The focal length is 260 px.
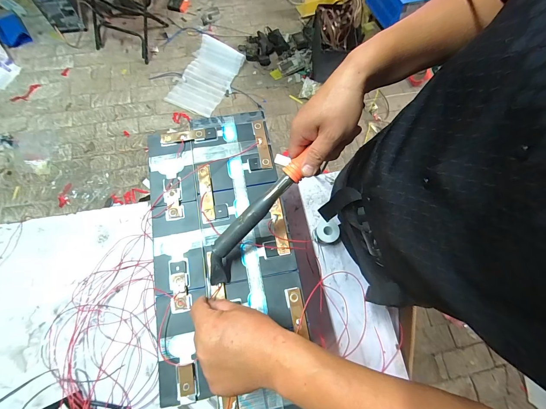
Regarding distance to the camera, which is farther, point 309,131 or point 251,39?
point 251,39

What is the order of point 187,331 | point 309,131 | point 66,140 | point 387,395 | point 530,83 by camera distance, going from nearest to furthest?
point 530,83, point 387,395, point 309,131, point 187,331, point 66,140

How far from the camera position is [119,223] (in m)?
0.64

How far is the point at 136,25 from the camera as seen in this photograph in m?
1.95

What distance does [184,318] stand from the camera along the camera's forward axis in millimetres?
402

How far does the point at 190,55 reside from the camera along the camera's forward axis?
1745mm

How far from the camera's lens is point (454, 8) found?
0.30 metres

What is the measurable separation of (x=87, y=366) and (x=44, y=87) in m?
1.80

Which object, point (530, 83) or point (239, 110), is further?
point (239, 110)

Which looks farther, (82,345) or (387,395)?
(82,345)

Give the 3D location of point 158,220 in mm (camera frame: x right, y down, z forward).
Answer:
(-193, 27, 447)

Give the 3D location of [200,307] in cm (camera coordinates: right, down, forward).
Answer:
(-9.0, 12.9, 33.1)

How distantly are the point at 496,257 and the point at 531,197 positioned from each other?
0.186 ft

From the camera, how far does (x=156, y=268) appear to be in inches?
16.72

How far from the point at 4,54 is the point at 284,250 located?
2.23 metres

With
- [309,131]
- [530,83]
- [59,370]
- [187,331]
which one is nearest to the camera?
[530,83]

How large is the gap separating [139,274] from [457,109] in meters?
0.65

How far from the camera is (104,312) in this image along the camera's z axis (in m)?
0.56

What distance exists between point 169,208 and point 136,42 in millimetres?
1950

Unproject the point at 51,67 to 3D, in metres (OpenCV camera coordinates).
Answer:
(-1.399, -0.865, 1.665)

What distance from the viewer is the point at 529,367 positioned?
21.2 cm

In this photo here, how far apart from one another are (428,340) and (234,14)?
2.36 meters

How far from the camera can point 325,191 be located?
27.05 inches
